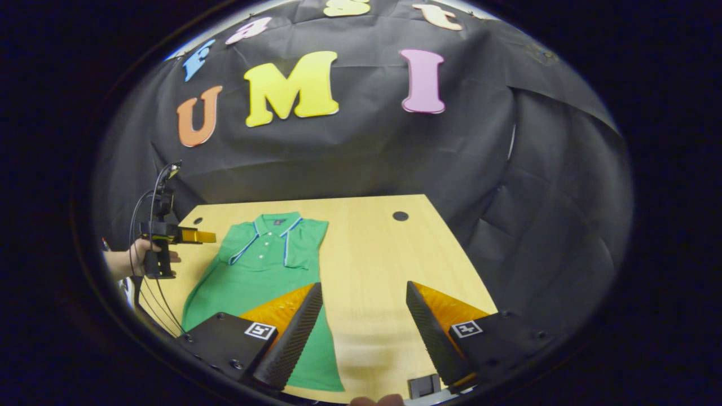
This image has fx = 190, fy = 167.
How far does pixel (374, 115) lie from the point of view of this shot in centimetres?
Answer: 53.0
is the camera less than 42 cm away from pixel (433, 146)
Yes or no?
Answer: no
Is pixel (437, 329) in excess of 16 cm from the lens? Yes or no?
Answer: no
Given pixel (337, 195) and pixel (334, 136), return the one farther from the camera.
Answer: pixel (337, 195)
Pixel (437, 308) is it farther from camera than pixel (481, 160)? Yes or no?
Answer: no
